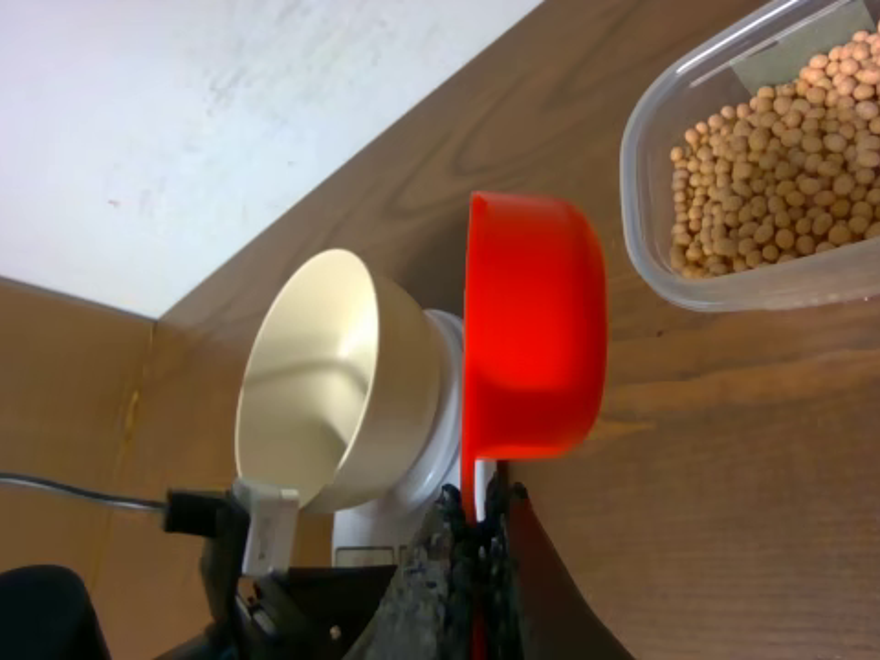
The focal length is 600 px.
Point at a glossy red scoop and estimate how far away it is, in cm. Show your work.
Location: (536, 312)
Endpoints: (533, 456), (537, 198)
Apparent size = sqrt((537 - 533)^2 + (456 - 198)^2) = 258 px
Physical size ≈ 4.2 cm
Depth = focal length * physical size / apparent size = 600 * 4.2 / 258 = 9.8 cm
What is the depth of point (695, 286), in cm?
22.0
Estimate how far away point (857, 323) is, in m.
0.24
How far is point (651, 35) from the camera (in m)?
0.37
